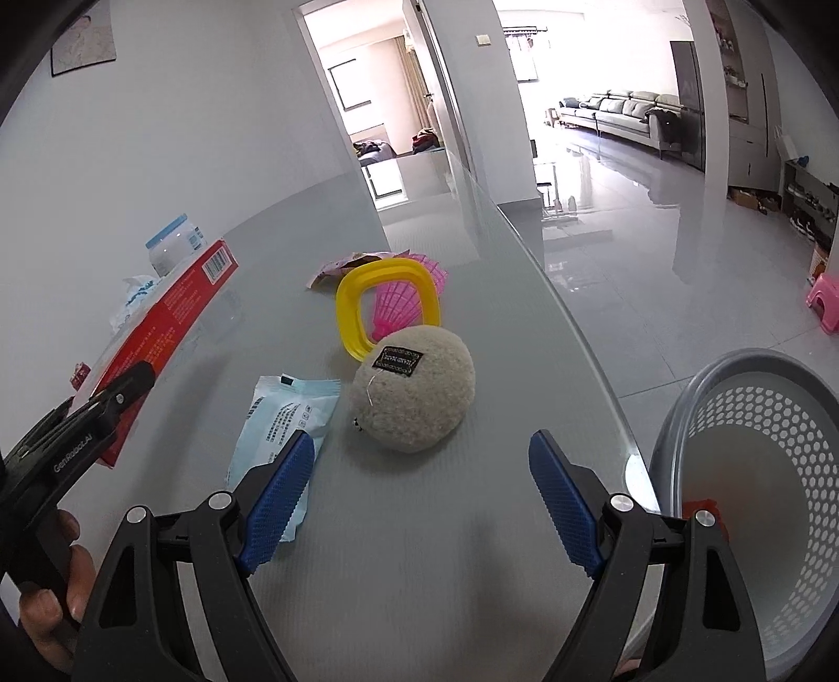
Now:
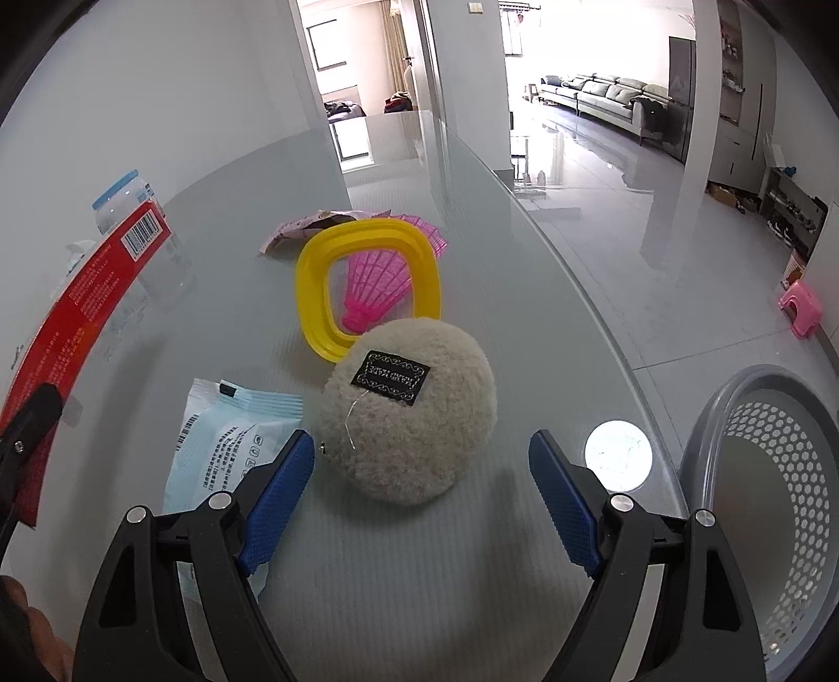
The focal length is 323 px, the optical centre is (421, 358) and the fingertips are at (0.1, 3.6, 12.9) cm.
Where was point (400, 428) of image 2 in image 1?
[401, 390]
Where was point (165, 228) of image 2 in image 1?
[233, 262]
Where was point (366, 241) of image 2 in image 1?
[387, 275]
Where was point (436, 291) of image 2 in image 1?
[436, 309]
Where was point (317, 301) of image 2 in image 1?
[353, 320]
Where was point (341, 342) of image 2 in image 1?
[370, 349]
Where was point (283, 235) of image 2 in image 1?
[325, 273]
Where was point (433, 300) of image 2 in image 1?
[434, 315]
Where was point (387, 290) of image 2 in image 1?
[404, 311]
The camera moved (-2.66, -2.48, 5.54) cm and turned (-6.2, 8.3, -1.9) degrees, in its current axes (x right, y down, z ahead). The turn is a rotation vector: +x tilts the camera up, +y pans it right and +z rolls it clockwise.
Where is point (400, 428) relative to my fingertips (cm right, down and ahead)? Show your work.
Match in image 1: (401, 390)
Lens distortion: small
Corrected for the turn = (401, 390) rotated by (6.2, -8.3, 1.9) degrees = (353, 354)
Shift in y = 354 − 428 = -74 px
Pixels from centre = 354 − 358 = -4 px
Depth = (focal length × move down − pixels from centre × move ahead) ÷ shift = (323 × (-2.48) − (-4) × 5.54) ÷ (-74) = (-801.04 − (-22.16)) ÷ (-74) = -778.88 ÷ (-74) = 10.5 cm
Right of the camera = (x − centre x) × depth ÷ focal length = (400 − 421) × 10.5 ÷ 323 = -0.7 cm
Down from the camera = (y − centre y) × depth ÷ focal length = (428 − 358) × 10.5 ÷ 323 = 2.3 cm
Offset = (right, down, depth) − fingertips = (-0.7, 2.3, 10.5) − (0.1, 3.6, 12.9) = (-0.8, -1.3, -2.4) cm
Would closing now pinch that exact spot? no
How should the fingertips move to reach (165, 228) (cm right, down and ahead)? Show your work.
Match in image 1: (233, 262)
Lens distortion: too large to triangulate
Estimated depth ≈ 15.8 cm
Right of the camera ≈ -17.8 cm
Down from the camera ≈ -9.0 cm
Offset = (right, down, depth) − fingertips = (-17.8, -9.0, 15.8) − (0.1, 3.6, 12.9) = (-17.9, -12.6, 2.9) cm
Would closing now pinch that exact spot? no
